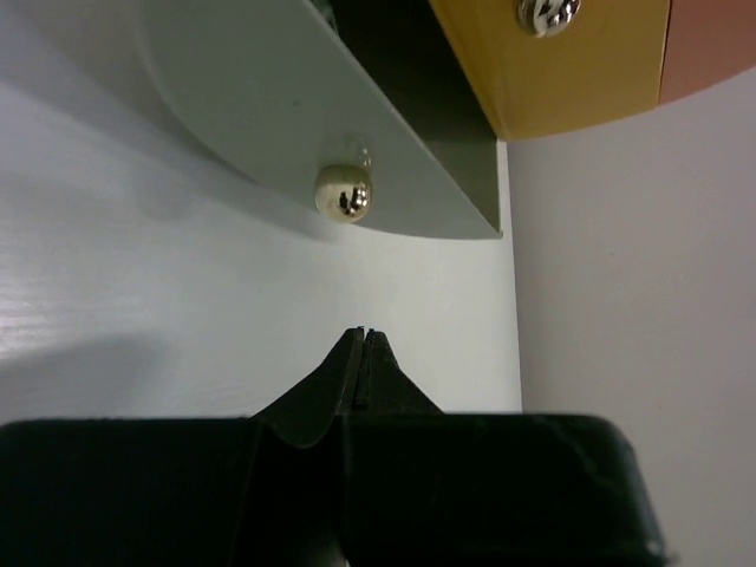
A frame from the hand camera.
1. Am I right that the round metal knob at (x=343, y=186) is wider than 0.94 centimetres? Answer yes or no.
Yes.
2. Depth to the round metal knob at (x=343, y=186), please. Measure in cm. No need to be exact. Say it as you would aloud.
Seventeen centimetres.
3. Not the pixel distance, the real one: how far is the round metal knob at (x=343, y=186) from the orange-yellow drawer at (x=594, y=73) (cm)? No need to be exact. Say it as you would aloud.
Fourteen centimetres.
